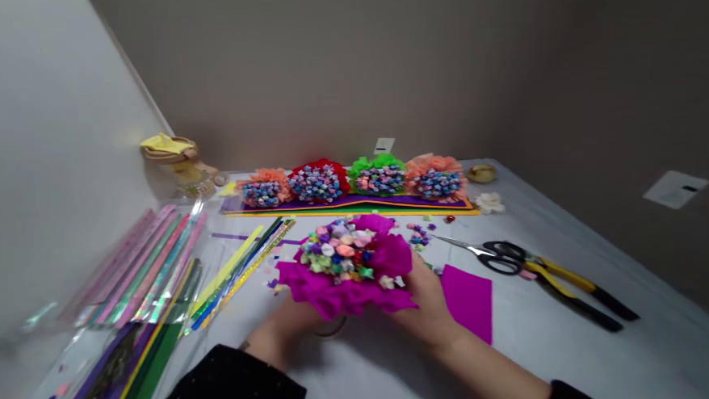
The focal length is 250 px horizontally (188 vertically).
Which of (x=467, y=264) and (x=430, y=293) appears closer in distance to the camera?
(x=430, y=293)

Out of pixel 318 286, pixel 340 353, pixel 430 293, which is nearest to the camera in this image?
pixel 318 286

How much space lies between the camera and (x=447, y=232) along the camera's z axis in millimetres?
490

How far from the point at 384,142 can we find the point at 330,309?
0.504 metres

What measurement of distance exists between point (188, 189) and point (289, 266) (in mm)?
397

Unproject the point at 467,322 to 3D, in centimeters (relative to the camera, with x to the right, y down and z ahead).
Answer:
(13.9, 20.5, 37.6)

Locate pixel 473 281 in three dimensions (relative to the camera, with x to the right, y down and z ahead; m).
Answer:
(0.168, 0.154, 0.419)

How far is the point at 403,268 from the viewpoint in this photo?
0.790 ft

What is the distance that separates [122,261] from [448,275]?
1.703 ft

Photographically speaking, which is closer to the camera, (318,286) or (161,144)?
(318,286)

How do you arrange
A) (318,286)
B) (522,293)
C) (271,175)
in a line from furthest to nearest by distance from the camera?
(271,175), (522,293), (318,286)

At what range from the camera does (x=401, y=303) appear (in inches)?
8.67

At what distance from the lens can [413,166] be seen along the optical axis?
1.748 feet

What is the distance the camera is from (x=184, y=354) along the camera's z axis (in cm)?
31.9

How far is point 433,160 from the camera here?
517 millimetres

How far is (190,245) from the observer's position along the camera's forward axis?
0.418m

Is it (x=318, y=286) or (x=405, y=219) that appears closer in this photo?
(x=318, y=286)

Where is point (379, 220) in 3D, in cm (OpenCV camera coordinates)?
(2.8, 3.2, 31.9)

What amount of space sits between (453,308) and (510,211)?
280 millimetres

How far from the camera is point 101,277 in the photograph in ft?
1.159

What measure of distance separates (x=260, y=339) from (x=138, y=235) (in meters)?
0.357

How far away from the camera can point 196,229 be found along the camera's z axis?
446 mm

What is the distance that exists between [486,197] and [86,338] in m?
0.694
